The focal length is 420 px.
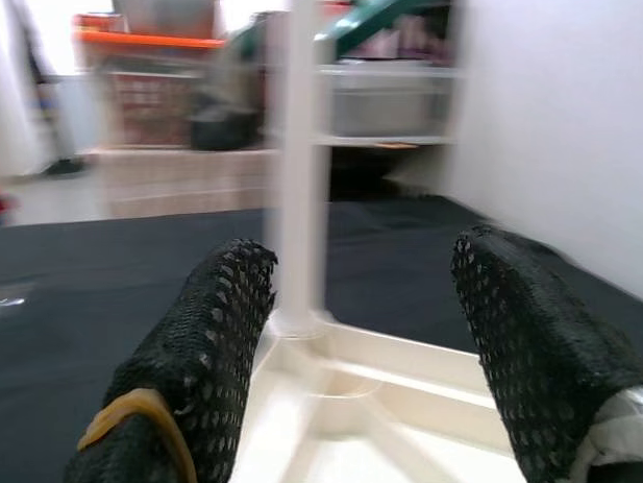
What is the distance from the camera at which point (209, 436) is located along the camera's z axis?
0.065m

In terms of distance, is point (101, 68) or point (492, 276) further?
point (101, 68)

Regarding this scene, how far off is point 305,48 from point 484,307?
193 mm

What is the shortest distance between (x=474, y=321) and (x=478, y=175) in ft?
2.458

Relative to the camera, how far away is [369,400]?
283 millimetres

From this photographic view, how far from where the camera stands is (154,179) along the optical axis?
3.424ft

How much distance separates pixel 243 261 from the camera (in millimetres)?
87

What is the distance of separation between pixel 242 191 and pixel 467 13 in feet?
2.149

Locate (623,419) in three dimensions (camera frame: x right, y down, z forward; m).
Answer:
(0.041, 0.024, 0.056)

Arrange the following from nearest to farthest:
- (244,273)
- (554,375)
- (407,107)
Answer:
(554,375) → (244,273) → (407,107)

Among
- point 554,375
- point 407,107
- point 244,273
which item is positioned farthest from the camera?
point 407,107

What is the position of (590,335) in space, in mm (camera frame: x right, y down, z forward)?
(39, 14, 60)

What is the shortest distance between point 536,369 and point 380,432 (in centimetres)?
22.8

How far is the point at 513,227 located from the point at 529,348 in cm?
70.3

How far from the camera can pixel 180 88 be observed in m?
1.005

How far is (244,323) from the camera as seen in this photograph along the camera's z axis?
0.080 m

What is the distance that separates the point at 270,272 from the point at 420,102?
0.795m

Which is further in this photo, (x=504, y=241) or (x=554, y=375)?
(x=504, y=241)

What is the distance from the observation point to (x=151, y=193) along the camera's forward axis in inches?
41.44

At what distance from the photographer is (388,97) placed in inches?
31.51

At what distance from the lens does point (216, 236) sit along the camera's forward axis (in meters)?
0.571

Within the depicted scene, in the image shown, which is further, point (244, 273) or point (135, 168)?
point (135, 168)

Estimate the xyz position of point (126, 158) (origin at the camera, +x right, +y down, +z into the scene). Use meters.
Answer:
(-0.469, -0.202, 1.011)
